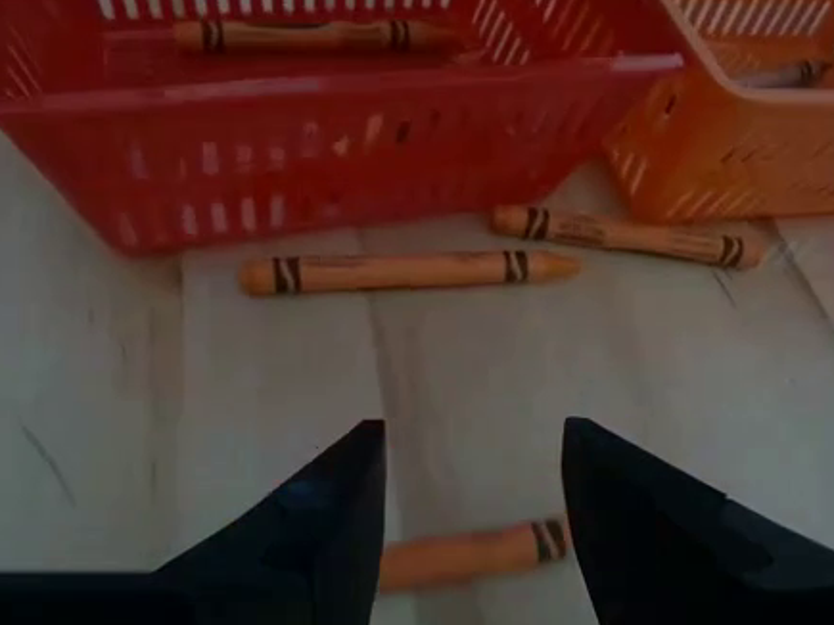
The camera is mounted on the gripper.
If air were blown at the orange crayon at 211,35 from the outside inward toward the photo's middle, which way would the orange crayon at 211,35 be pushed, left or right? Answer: right
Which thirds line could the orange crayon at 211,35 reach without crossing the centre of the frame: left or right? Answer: left
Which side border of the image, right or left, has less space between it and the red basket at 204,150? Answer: left
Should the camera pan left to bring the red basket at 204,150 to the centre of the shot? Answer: yes
